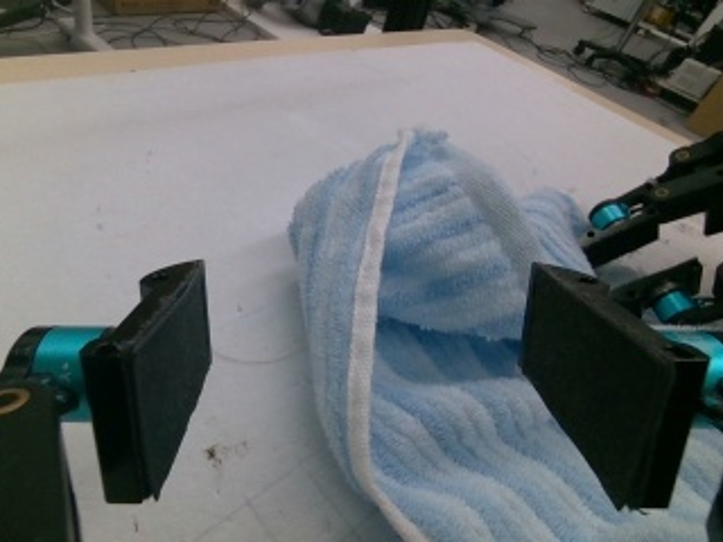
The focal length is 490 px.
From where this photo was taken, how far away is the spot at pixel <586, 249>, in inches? The camera is 9.7 inches from the spot at pixel <586, 249>.
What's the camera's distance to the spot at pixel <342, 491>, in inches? Around 5.8 inches.
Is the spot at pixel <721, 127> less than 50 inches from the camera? no
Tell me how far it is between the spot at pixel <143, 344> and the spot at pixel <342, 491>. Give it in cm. Estimated: 9.9 centimeters.
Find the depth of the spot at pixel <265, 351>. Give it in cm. That's 17.5 centimeters.
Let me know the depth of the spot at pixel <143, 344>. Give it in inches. 2.7 inches from the camera.
